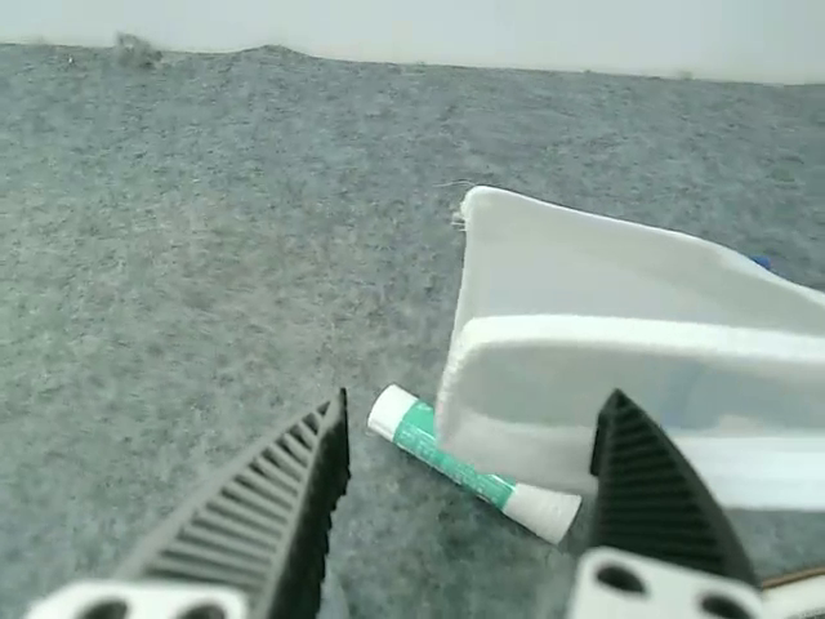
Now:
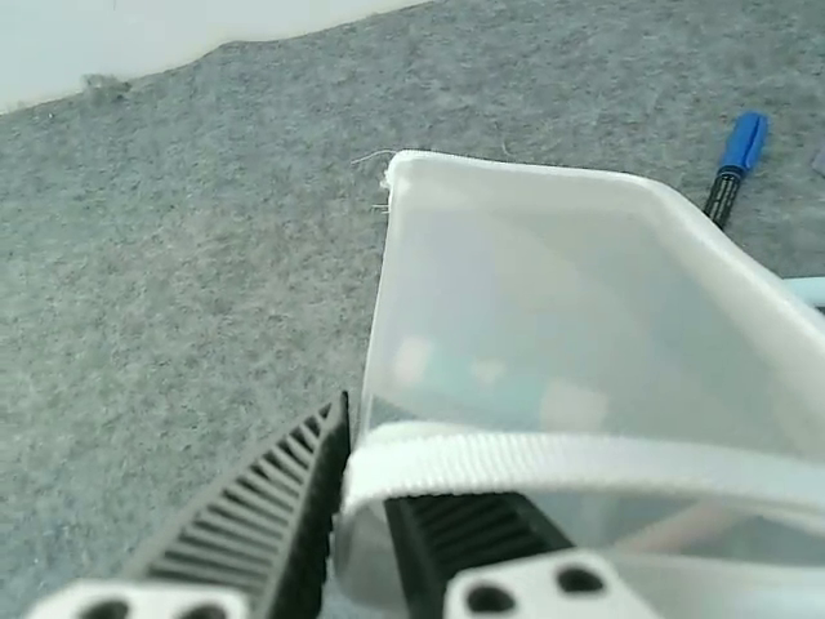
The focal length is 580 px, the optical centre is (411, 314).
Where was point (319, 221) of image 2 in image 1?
[322, 243]
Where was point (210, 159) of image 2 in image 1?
[228, 151]
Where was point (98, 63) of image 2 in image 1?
[134, 25]
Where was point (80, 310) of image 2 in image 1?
[48, 264]
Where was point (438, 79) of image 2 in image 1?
[470, 141]
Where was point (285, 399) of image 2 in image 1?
[247, 414]
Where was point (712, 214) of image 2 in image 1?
hidden
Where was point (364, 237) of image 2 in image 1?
[364, 271]
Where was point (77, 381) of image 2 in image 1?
[25, 338]
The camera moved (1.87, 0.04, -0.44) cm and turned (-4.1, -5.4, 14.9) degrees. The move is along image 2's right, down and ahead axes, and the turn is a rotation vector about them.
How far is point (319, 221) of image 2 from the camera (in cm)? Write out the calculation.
In image 1: (322, 243)
Lens distortion: small
Corrected for the turn = (322, 243) rotated by (4.1, 5.4, -14.9) degrees = (356, 220)
Disparity in x = 356 - 319 = 37 px
Pixels from centre = 356 - 411 = -55 px
Depth = (focal length * move right - pixels from centre * move ahead) / disparity = (580 * 1.87 - (-55) * (-0.44)) / 37 = (1084.6 - 24.2) / 37 = 1060.4 / 37 = 28.7 cm
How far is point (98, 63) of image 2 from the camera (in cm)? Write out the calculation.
In image 1: (134, 25)
Lens distortion: small
Corrected for the turn = (134, 25) rotated by (4.1, 5.4, -14.9) degrees = (122, 61)
Disparity in x = 122 - 98 = 24 px
Pixels from centre = 122 - 411 = -289 px
Depth = (focal length * move right - pixels from centre * move ahead) / disparity = (580 * 1.87 - (-289) * (-0.44)) / 24 = (1084.6 - 127.16) / 24 = 957.44 / 24 = 39.9 cm
